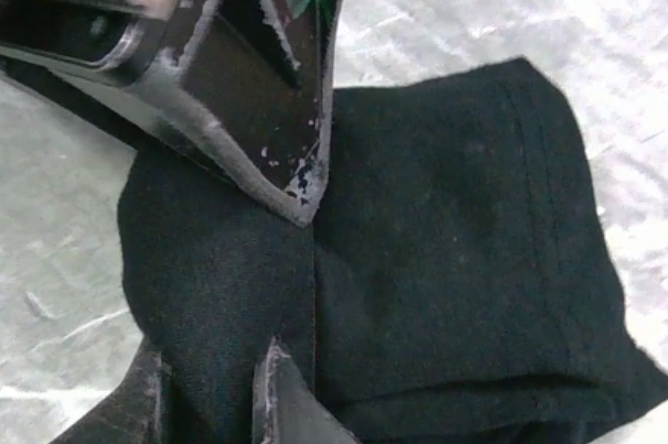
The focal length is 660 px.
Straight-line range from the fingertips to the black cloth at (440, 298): 5.7 centimetres.
